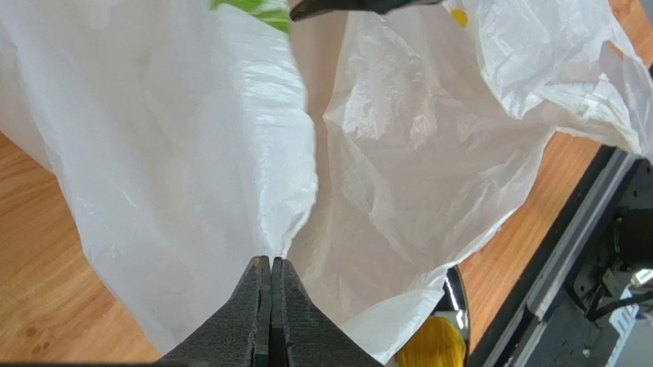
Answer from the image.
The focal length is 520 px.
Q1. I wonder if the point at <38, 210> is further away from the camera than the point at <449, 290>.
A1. No.

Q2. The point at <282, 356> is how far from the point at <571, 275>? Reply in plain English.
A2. The direct distance between the point at <571, 275> and the point at <282, 356> works out to 524 millimetres.

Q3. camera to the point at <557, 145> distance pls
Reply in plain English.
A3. The point at <557, 145> has a depth from the camera of 548 millimetres.

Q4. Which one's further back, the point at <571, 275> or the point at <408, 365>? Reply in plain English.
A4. Between the point at <571, 275> and the point at <408, 365>, the greater distance from the camera belongs to the point at <571, 275>.

